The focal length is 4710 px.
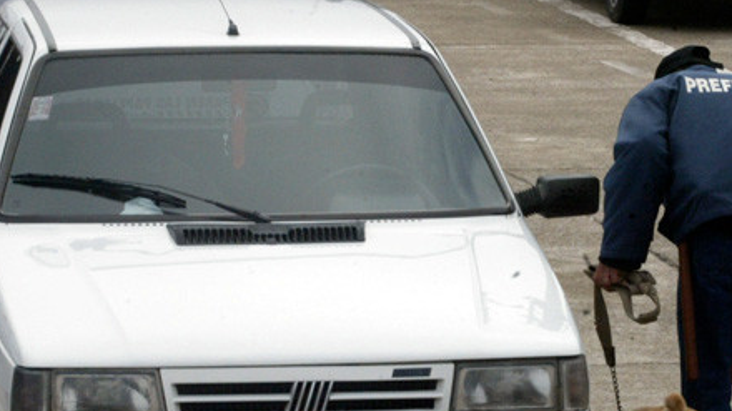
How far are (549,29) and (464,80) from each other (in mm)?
4508

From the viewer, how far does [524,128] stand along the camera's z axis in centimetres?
2636

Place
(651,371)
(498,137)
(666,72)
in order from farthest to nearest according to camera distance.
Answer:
(498,137) → (651,371) → (666,72)

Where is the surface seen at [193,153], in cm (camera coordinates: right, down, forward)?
(-46, -14, 1259)

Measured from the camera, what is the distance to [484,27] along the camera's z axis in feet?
111

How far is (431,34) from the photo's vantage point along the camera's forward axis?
32995mm

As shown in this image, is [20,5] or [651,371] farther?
[651,371]

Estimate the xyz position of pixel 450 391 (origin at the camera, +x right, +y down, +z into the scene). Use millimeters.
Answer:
(193, 429, 10848)

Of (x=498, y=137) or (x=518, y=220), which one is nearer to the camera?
(x=518, y=220)

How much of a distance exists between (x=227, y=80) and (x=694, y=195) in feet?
4.43

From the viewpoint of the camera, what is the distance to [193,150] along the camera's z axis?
1261 cm

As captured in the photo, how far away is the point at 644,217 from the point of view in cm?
1257

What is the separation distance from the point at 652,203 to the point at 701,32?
69.5 feet

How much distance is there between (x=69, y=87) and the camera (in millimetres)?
12793

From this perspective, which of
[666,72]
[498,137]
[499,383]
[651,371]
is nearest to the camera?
[499,383]

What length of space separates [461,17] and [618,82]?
553 cm

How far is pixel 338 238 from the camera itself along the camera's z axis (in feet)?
39.3

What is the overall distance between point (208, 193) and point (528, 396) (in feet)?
5.61

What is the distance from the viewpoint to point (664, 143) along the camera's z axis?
494 inches

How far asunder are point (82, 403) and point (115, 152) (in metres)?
1.98

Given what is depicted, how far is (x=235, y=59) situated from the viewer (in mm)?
12912

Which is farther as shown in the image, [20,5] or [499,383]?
[20,5]

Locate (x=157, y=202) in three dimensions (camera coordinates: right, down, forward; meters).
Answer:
(-0.55, -0.01, 12.35)
